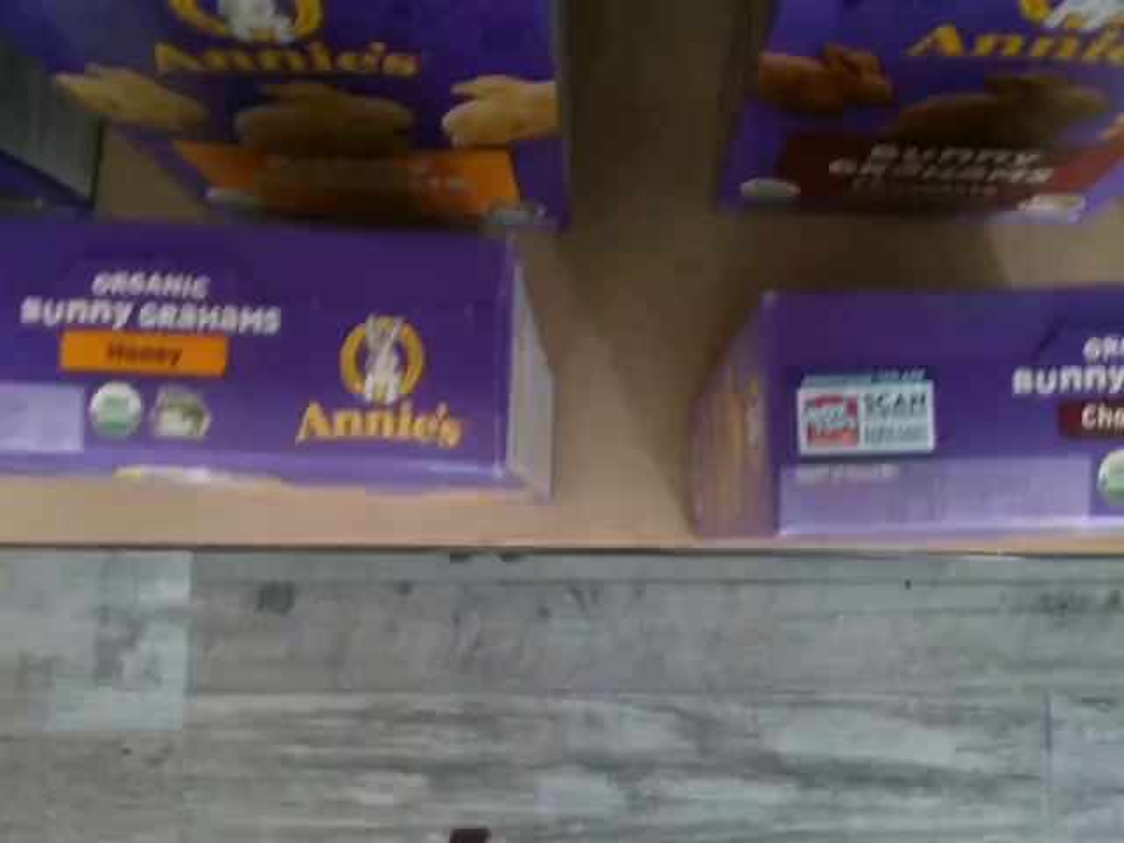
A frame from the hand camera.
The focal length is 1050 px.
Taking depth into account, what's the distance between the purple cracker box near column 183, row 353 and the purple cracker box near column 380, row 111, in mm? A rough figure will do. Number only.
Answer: 125
